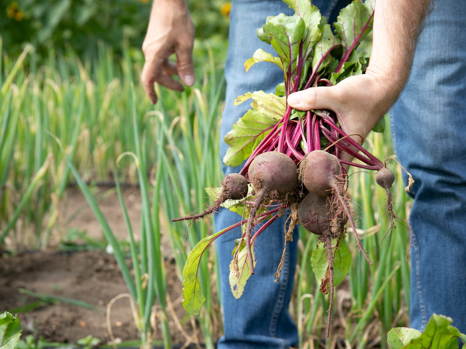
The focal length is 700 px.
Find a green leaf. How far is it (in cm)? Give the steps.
Pixel: (193, 278)
Edges: (187, 312), (205, 237)
Span in pixels = √((205 - 187)² + (312 - 237)²) = 77 px
Real span ≈ 10.5 cm
Depth = focal length · real span / span in pixels = 700 · 10.5 / 77 = 95.5 cm
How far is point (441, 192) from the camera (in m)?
1.255
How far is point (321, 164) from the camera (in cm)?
90.3
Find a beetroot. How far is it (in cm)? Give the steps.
Pixel: (227, 193)
Edges: (173, 222), (246, 179)
Span in pixels = √((246 - 173)² + (222 - 179)²) = 85 px
Real span ≈ 11.5 cm
Depth = focal length · real span / span in pixels = 700 · 11.5 / 85 = 94.7 cm
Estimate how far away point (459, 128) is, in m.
1.224
